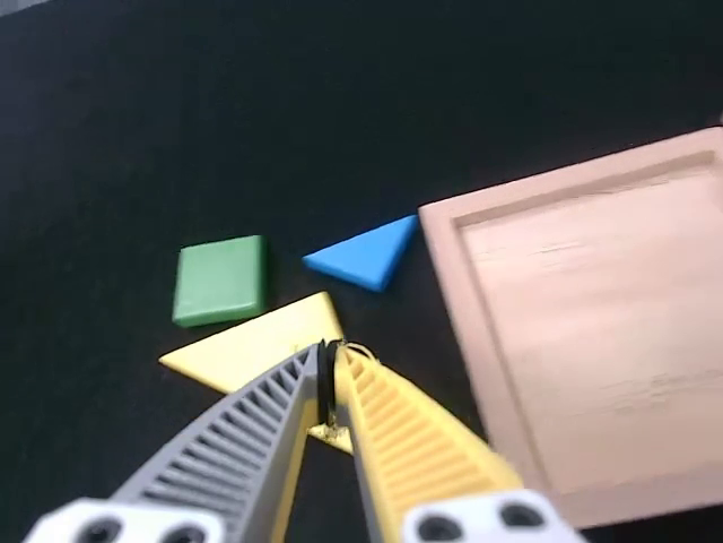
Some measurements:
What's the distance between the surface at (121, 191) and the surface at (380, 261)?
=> about 138 mm
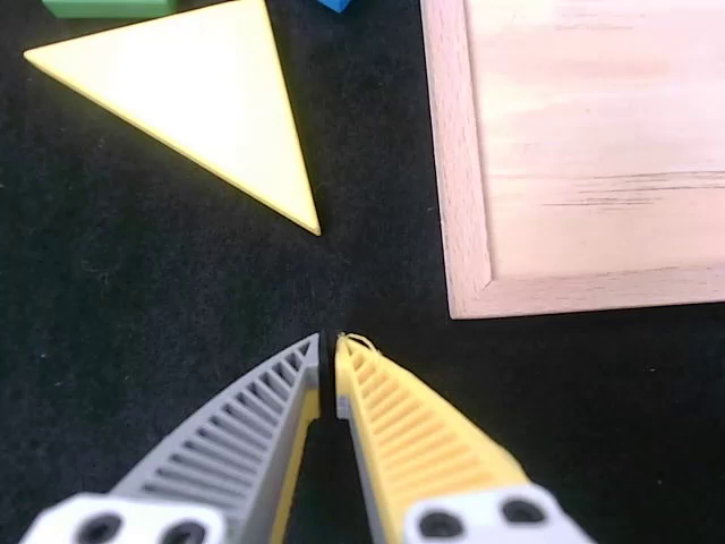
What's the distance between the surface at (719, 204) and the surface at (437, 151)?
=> about 76 mm
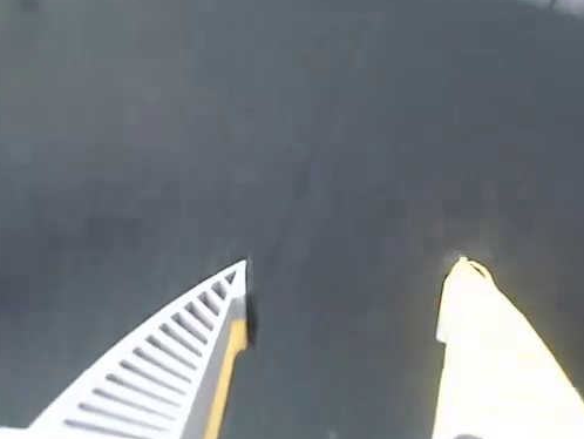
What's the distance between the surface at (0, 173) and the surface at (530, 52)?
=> about 309 mm
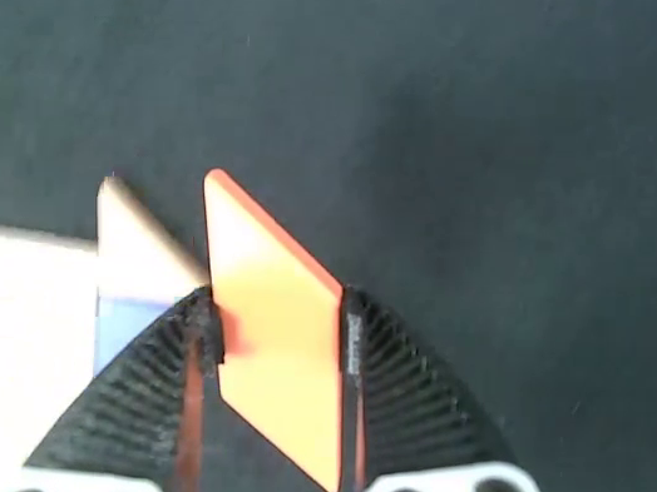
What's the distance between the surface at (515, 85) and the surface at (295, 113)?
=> about 63 mm
